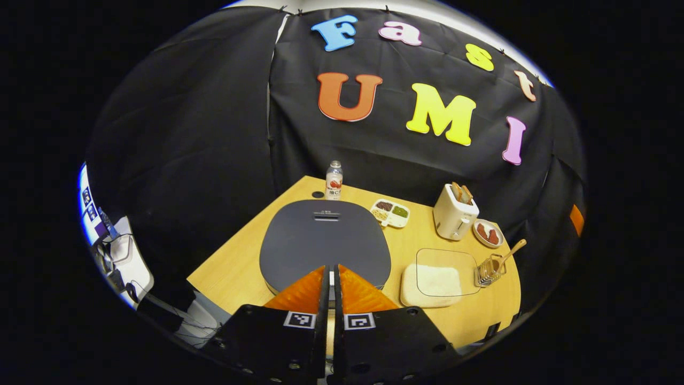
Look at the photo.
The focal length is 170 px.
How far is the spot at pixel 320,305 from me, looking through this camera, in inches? about 3in
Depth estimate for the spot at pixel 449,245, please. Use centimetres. about 48cm
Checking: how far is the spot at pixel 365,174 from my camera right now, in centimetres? about 83cm
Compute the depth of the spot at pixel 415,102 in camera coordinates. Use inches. about 25in
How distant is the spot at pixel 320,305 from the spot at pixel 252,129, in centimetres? about 93cm
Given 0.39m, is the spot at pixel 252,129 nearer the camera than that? nope
